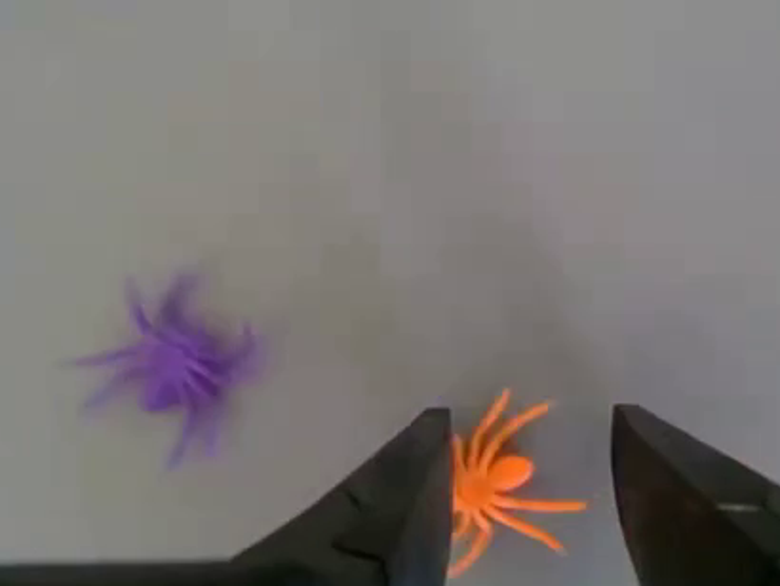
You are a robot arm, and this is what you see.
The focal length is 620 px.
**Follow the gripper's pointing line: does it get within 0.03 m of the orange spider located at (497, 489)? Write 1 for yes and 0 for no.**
1

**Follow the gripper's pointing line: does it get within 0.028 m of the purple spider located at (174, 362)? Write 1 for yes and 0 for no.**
0

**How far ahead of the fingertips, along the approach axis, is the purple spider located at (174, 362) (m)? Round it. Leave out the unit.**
0.01

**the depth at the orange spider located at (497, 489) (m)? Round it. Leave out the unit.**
0.12

